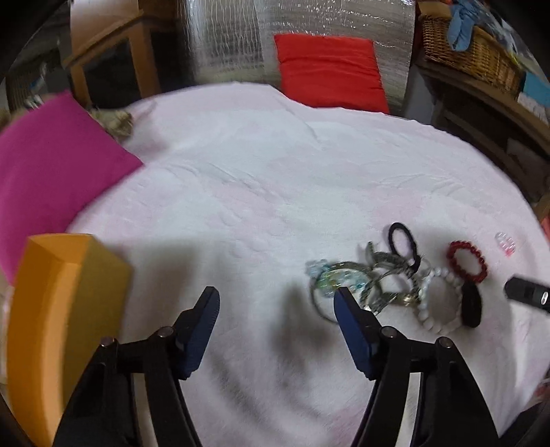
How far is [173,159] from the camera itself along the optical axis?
1.117 feet

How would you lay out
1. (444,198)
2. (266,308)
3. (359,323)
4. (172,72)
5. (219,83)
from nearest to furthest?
(359,323) < (266,308) < (444,198) < (172,72) < (219,83)

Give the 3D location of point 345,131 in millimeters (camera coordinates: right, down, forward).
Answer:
(143, -211, 369)

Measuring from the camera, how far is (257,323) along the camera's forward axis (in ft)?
0.49

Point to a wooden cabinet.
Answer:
[113,65]

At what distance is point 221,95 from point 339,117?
29.2cm

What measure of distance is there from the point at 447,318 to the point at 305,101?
0.69 m

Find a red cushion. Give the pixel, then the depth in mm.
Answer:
(330, 72), 554 mm

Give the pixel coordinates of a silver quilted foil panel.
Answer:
[234, 45]

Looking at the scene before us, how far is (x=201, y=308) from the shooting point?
0.308ft

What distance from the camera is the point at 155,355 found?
60mm

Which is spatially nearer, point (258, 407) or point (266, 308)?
point (258, 407)

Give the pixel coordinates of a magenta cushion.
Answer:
[52,165]

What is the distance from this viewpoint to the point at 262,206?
0.23m

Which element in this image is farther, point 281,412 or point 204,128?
point 204,128

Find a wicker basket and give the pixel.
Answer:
[478, 58]

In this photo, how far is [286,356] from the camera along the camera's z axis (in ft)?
0.43

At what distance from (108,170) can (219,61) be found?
727 millimetres

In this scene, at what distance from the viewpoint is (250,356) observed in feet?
0.43

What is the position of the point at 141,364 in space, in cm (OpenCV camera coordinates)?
(-5.3, 5.1, 6.0)

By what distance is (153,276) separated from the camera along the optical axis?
17.6 cm

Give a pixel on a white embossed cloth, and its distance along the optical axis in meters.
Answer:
[261,193], 0.244 meters

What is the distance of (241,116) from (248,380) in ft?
1.50
